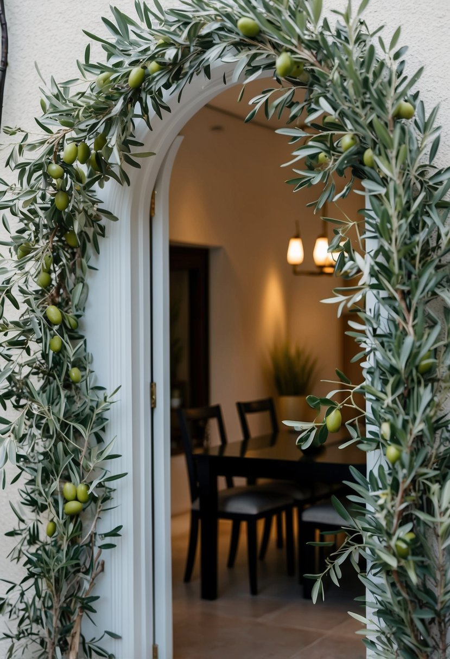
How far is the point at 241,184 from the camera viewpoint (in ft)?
23.6

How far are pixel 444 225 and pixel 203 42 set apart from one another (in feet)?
3.19

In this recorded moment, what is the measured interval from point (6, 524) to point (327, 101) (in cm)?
224

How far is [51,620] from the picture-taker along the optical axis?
9.61ft

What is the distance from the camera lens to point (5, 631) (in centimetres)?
332

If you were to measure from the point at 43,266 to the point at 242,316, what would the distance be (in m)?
4.50

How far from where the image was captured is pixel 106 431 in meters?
3.04

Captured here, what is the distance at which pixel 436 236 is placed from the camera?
2229 millimetres

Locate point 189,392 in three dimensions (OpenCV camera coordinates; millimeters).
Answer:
(-311, 552, 6793)

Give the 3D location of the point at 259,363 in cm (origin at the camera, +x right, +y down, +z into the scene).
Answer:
(33, 33, 750)

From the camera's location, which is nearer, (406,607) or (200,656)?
(406,607)

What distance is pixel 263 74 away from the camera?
2.53 m

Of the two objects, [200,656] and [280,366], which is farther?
[280,366]

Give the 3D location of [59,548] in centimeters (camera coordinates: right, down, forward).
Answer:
(-63, 84, 295)

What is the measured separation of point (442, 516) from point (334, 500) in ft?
0.96

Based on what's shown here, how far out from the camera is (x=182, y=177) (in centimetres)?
636

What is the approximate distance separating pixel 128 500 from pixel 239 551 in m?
2.69

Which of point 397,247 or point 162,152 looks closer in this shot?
point 397,247

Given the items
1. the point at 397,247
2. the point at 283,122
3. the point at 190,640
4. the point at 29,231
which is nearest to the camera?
the point at 397,247

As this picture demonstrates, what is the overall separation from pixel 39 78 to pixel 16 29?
268mm

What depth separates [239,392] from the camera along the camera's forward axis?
7.21 meters

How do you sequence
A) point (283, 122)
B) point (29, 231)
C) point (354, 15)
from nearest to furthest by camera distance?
point (354, 15)
point (29, 231)
point (283, 122)

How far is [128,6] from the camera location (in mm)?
3023
